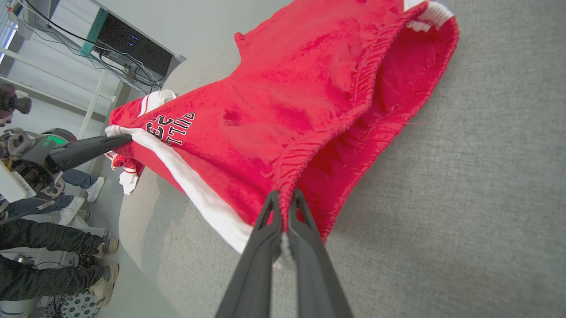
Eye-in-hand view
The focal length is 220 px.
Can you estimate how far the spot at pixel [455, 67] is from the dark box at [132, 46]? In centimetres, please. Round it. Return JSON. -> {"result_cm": 186}
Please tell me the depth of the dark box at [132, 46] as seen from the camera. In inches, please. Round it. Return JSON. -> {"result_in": 58}
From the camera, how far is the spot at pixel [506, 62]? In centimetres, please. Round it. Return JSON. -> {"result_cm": 16}
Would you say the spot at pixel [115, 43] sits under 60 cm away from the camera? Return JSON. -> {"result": false}
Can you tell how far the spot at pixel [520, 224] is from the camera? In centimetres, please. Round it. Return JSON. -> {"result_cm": 12}
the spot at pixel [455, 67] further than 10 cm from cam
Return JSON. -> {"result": true}
